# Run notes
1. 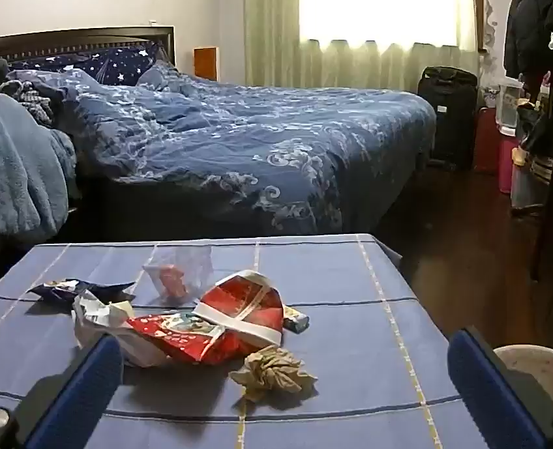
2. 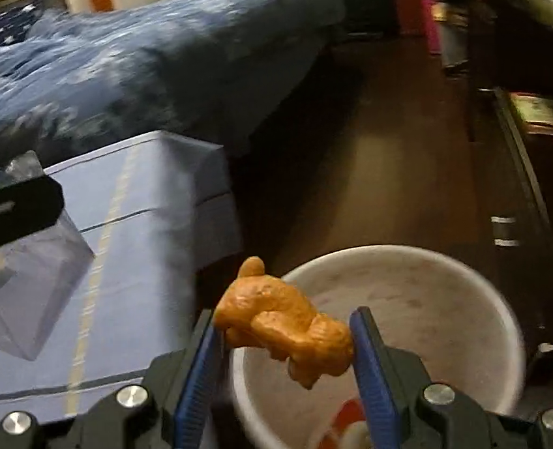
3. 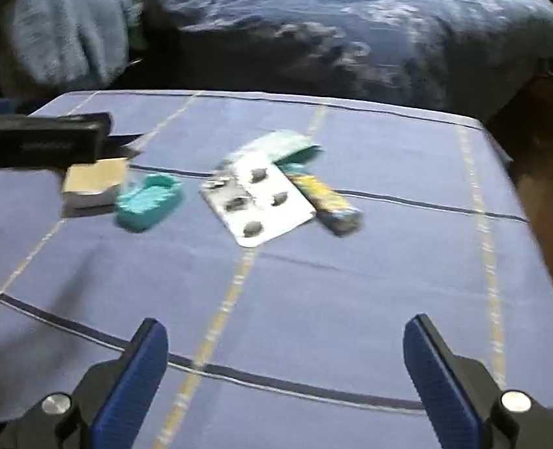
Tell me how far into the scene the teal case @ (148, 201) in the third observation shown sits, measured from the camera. about 11.4 in
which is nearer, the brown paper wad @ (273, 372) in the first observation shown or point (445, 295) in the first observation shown the brown paper wad @ (273, 372) in the first observation shown
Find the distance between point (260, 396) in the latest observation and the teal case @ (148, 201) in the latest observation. about 6.8 in
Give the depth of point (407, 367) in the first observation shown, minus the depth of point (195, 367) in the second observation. 10.5 in
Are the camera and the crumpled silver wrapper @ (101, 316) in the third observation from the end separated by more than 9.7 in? yes
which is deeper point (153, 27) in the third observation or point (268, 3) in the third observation point (153, 27) in the third observation
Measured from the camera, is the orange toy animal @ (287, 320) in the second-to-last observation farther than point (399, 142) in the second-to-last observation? no
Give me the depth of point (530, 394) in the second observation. about 14.4 in
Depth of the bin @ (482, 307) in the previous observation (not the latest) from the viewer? about 11.7 in
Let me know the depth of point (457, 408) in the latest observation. about 3.0 in
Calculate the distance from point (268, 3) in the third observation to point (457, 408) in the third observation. about 29.9 in
